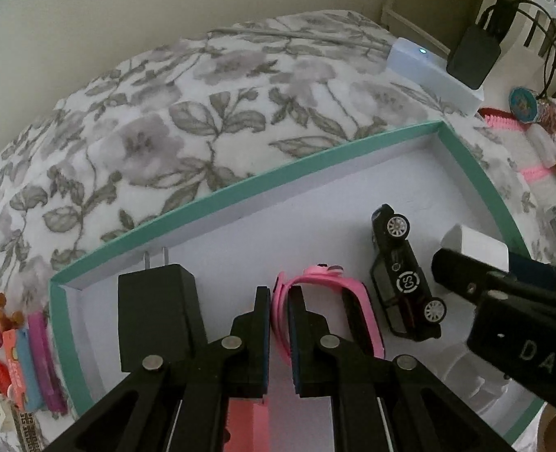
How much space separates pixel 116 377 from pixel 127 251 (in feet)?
0.265

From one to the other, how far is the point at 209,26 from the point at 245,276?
36.0cm

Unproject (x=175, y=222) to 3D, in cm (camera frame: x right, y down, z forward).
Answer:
(-5.4, -0.2, 12.5)

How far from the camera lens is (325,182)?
0.501 ft

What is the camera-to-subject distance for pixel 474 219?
0.472 feet

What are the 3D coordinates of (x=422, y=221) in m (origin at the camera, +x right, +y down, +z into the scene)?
(0.094, -0.003, 0.144)

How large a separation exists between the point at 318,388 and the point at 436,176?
165 mm

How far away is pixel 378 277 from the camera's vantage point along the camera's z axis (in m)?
0.112

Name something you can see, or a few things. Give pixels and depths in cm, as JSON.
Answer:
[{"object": "pink watch", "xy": [317, 280], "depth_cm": 11.8}, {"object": "teal-edged tray", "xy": [211, 202], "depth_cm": 12.6}, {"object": "toy car", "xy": [403, 276], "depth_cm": 10.3}]

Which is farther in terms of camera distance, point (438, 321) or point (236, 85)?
point (236, 85)

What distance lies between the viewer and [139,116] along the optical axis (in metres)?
0.190

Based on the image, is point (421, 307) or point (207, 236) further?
point (207, 236)

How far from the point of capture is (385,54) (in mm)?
229

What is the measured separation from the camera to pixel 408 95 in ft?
0.645

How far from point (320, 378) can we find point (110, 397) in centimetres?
6.3

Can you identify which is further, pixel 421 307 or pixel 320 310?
pixel 320 310

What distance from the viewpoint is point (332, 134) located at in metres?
0.175

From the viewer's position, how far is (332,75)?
7.99 inches
